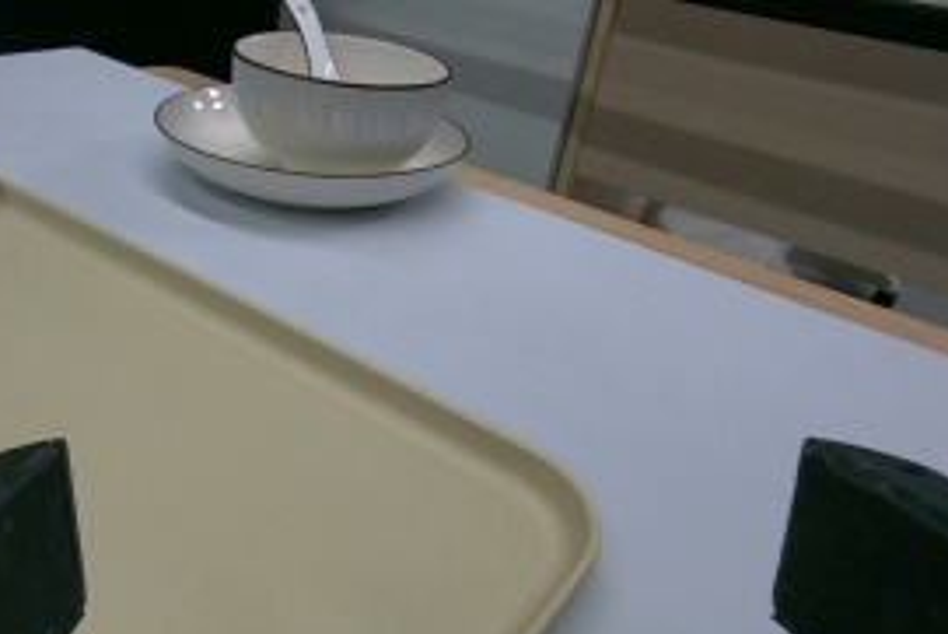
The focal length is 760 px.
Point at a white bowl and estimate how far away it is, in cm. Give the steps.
Position in the image: (351, 124)
Opposite edges: (239, 101), (446, 101)
Span in pixels = 446 - 239 = 207 px
True span ≈ 10.4 cm
Distance from the camera = focal length * true span / span in pixels = 760 * 10.4 / 207 = 38.2 cm
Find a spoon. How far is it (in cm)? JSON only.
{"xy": [316, 43], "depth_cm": 43.1}
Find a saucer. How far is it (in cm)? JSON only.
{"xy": [197, 117], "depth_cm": 44.8}
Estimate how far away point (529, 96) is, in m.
1.465
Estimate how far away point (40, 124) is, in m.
0.482
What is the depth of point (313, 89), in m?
0.356
